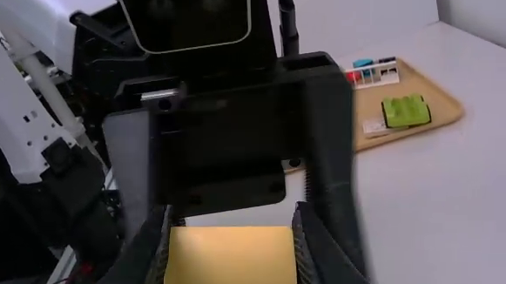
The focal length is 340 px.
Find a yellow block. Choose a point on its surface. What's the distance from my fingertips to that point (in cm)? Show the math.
Where the fingertips would meet: pixel (234, 224), depth ~ 9.5 cm
Yellow block: pixel (222, 265), depth ~ 8.0 cm
Forward = object depth - fingertip depth = 8.0 - 9.5 = -1.5 cm
Right of the fingertips ~ -0.3 cm
Down from the fingertips ~ 0.5 cm
Straight-line distance = sqrt(forward**2 + right**2 + down**2) = sqrt((-1.5)**2 + (-0.3)**2 + 0.5**2) = 1.6 cm
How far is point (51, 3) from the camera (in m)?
0.241
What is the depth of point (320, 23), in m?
0.799
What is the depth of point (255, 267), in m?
0.080
